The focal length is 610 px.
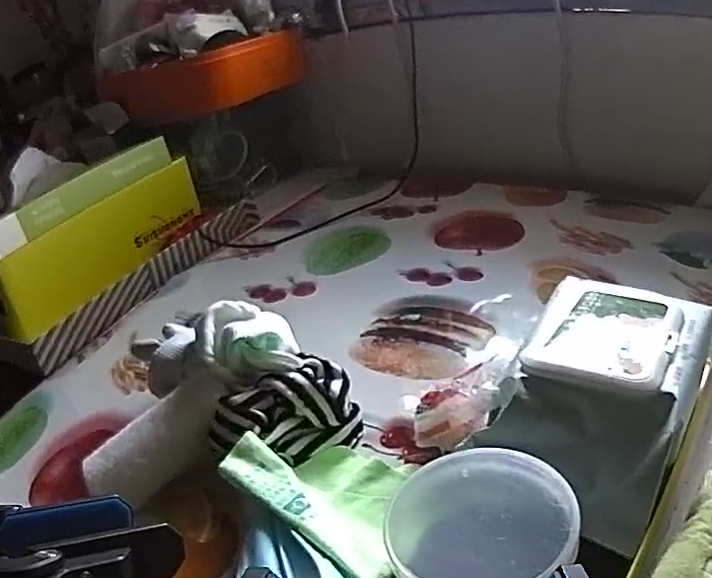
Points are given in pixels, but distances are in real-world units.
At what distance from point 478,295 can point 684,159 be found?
32.0 cm

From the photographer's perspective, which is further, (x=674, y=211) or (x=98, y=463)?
(x=674, y=211)

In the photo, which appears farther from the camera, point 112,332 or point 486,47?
point 486,47

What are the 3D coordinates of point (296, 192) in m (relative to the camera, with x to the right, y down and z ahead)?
(-0.077, -0.125, 0.771)

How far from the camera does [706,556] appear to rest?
176 mm

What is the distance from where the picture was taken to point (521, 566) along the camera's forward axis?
176 mm

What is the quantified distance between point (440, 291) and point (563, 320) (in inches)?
7.54

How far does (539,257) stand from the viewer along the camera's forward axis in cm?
49.6

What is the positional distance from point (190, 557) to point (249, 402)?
3.57 inches

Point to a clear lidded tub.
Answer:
(480, 532)

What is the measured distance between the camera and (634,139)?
60.7cm

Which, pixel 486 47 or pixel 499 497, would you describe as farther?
pixel 486 47

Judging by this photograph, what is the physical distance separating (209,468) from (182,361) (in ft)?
0.234

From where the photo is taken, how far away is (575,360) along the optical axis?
0.248m

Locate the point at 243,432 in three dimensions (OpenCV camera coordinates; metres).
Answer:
(-0.062, 0.076, 0.320)

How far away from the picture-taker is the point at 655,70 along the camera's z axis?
562 mm

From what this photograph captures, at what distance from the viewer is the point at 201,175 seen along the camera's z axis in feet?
2.571

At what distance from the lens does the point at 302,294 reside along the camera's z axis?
1.684ft
